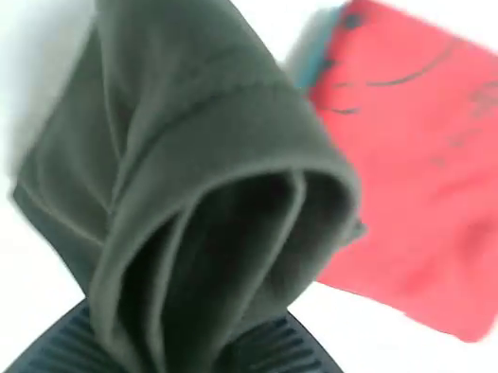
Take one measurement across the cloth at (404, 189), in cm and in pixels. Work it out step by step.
Actual span: about 15.5 cm
Edge pixels: (404, 13), (404, 310)
Span in pixels = 310 - 13 = 297 px
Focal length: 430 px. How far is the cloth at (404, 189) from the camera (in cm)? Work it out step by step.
Distance from the camera = focal length * actual span / span in pixels = 430 * 15.5 / 297 = 22.4 cm
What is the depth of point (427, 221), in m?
0.23
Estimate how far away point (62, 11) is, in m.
0.22
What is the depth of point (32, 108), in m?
0.23
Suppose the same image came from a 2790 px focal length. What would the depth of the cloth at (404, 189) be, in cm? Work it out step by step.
Distance from the camera = focal length * actual span / span in pixels = 2790 * 15.5 / 297 = 145.6 cm
